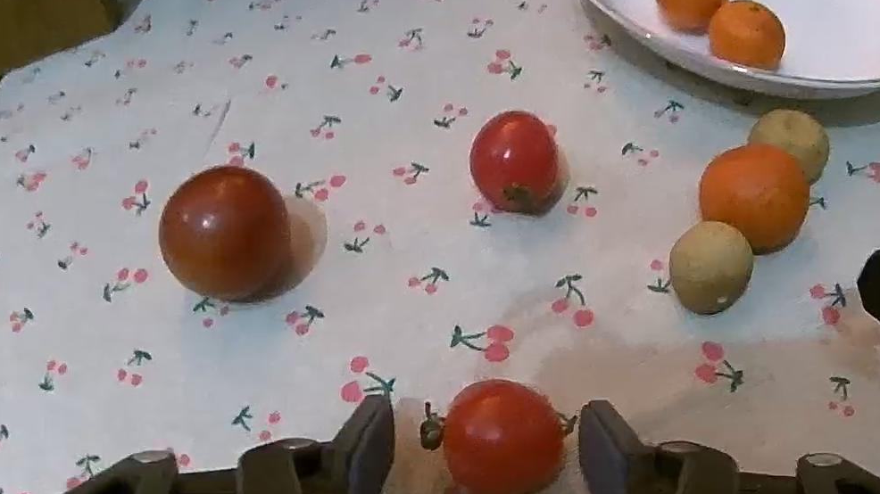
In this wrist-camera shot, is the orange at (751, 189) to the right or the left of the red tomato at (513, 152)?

Right

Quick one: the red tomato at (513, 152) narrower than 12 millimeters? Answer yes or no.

No

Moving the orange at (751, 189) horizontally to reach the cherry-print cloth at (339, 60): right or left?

Left

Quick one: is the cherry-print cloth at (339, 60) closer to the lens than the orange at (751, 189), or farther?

Farther

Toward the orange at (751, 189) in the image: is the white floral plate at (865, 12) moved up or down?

Down

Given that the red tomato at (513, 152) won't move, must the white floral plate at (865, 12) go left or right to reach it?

Left

